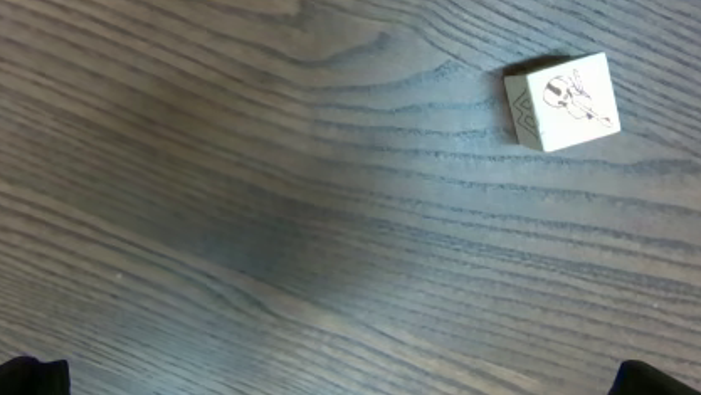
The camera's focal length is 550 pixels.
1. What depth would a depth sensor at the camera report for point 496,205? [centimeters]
24.6 cm.
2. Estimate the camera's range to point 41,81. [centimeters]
22.9 cm.
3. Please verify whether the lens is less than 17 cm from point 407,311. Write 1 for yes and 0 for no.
0
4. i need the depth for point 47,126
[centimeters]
23.2 cm.
